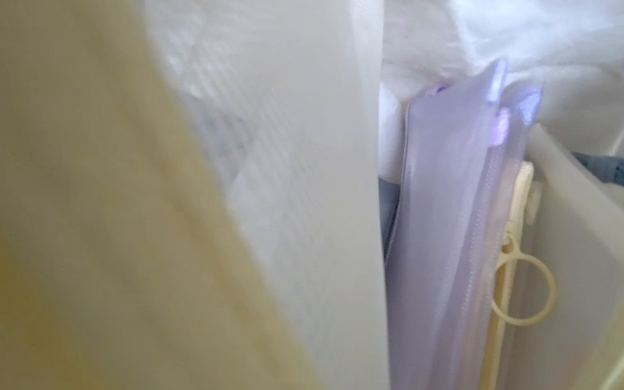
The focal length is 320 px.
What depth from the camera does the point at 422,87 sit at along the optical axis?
0.452 feet

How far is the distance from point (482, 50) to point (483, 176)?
0.041 meters

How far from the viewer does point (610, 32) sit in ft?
0.287

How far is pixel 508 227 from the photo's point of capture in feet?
0.359

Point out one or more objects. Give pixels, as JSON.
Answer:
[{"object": "cream pouch", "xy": [608, 285]}, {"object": "lilac pouch", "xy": [448, 259]}]

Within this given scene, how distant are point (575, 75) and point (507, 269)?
2.78 inches

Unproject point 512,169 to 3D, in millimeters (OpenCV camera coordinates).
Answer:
(71, -9, 106)

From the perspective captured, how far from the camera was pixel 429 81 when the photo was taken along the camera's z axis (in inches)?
5.26

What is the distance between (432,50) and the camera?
11.7 centimetres

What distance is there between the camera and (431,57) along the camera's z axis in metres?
0.121

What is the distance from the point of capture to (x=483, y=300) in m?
0.107

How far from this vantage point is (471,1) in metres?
0.094

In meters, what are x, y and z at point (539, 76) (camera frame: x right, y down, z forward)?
(0.084, -0.041, 0.110)

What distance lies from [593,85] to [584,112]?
0.73 inches
